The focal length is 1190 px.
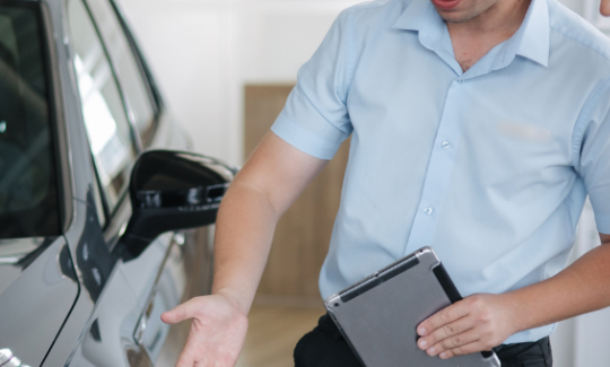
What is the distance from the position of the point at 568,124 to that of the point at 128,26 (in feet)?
6.22

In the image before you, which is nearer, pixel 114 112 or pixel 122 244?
pixel 122 244

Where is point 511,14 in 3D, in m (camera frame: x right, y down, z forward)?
(0.28, -0.23, 1.67)

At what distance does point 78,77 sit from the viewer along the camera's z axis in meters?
2.39

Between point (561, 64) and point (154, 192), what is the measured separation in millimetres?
802

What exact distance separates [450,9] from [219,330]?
1.70 feet

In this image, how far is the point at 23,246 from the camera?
1.92m

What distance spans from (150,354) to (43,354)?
0.42 meters

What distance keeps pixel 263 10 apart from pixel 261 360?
1.57 m

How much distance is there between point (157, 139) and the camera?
301cm

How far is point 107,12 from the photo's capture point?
310 cm

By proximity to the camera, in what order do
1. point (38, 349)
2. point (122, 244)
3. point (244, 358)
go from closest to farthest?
1. point (38, 349)
2. point (122, 244)
3. point (244, 358)

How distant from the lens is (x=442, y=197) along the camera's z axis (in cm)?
165

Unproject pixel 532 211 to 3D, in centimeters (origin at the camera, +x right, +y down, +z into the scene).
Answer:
(31, 4, 165)

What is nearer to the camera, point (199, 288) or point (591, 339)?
point (199, 288)

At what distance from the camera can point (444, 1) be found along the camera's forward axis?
1582 millimetres

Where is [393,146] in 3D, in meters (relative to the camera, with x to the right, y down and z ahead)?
(0.12, -0.05, 1.68)

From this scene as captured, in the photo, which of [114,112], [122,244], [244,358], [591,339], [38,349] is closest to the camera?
[38,349]

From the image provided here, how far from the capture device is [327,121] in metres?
1.74

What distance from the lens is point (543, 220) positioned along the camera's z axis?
1667mm

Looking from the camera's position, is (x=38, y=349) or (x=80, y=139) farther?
(x=80, y=139)

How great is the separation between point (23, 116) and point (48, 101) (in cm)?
6

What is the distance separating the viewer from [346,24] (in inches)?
68.9
